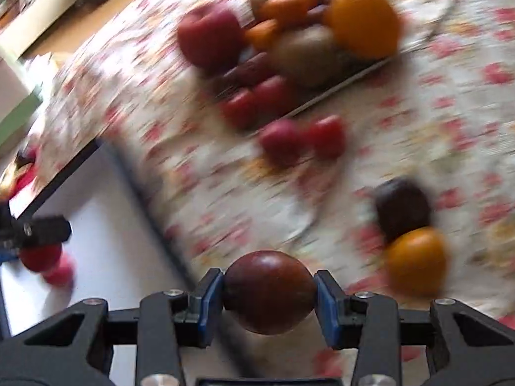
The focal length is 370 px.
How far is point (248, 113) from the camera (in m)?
0.305
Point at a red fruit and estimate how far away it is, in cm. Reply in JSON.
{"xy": [326, 134], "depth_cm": 26.0}
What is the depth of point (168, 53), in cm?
42.9
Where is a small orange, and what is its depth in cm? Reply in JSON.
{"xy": [364, 23], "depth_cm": 27.2}
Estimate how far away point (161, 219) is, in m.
0.314
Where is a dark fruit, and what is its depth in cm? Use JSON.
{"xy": [268, 288], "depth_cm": 12.0}
